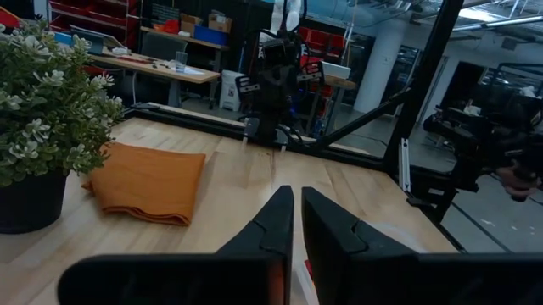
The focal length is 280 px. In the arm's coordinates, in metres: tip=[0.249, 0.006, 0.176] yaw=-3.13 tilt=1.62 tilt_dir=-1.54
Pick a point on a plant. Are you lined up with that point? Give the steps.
Plant: pixel (59, 111)
Where the gripper would land if it went straight down: below the image
Gap right in the image ≈ -0.203 m
Gap up in the image ≈ 0.149 m
Image right, in the arm's axes = (cos(yaw), sin(yaw)) = (cos(-3.13), sin(-3.13)) = (-1.000, -0.012)
Image up, in the arm's axes = (-sin(yaw), cos(yaw)) = (0.012, -1.000)
Move = gap right × image right + gap up × image up = -0.203 × (-1.000, -0.012) + 0.149 × (0.012, -1.000) = (0.205, -0.147) m
Goal = tip + move = (0.249, 0.006) + (0.205, -0.147) = (0.454, -0.141) m
Length of the move = √(0.205² + (-0.147)²) = 0.252 m
Lined up (within 0.02 m)? 0.252 ≥ 0.02, so no
